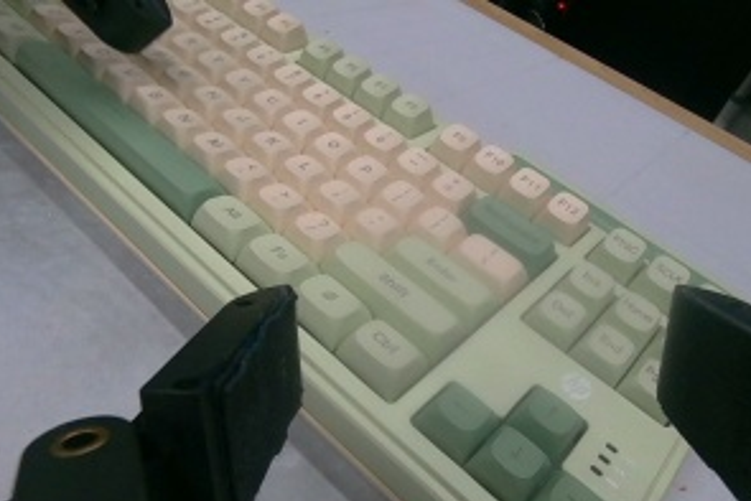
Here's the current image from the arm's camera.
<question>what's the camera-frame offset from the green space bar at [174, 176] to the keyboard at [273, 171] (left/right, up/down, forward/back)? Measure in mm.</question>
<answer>Right by 28 millimetres / up by 7 millimetres / forward by 20 millimetres.</answer>
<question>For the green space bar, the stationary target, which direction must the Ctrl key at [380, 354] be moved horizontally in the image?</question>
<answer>Left.</answer>
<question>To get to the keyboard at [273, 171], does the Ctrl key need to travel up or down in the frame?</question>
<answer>Up.</answer>
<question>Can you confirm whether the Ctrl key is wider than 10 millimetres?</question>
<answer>Yes.</answer>
